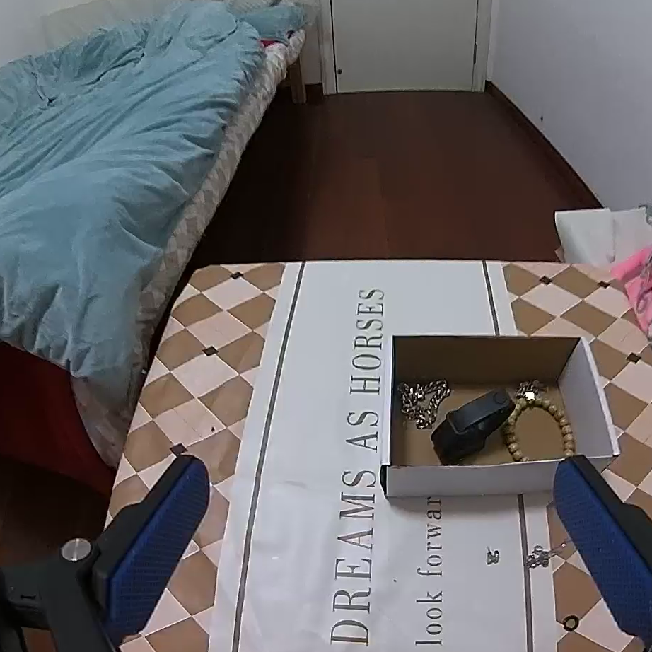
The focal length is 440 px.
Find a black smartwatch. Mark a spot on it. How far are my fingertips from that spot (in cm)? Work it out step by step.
Where the fingertips would meet: at (376, 446), depth ≈ 13.1 cm
Black smartwatch: at (463, 432), depth ≈ 33.5 cm
Forward = object depth - fingertip depth = 33.5 - 13.1 = 20.4 cm
Right of the fingertips ≈ 6.9 cm
Down from the fingertips ≈ 4.4 cm
Total distance = √(forward² + right² + down²) = √(20.4² + 6.9² + 4.4²) = 22.0 cm
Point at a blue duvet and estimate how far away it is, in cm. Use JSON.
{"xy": [30, 230], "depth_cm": 37.1}
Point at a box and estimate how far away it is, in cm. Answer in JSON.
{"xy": [474, 365], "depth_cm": 39.6}
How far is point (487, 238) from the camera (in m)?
1.305
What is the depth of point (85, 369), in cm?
38.8
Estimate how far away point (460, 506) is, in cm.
33.9
